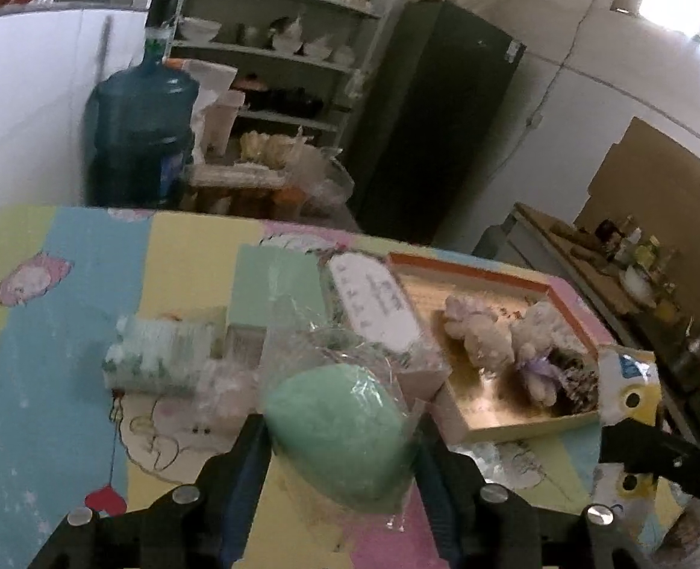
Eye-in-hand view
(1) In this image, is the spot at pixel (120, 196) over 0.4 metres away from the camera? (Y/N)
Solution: Y
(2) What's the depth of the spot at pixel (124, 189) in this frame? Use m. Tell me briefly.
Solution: About 0.796 metres.
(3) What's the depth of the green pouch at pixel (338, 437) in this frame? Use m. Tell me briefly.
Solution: Close to 0.093 metres.
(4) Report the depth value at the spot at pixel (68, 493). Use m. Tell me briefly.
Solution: Close to 0.145 metres.
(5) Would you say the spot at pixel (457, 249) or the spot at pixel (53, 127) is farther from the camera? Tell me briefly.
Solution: The spot at pixel (457, 249), by depth.
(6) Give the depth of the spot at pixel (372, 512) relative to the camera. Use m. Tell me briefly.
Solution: Close to 0.097 metres.
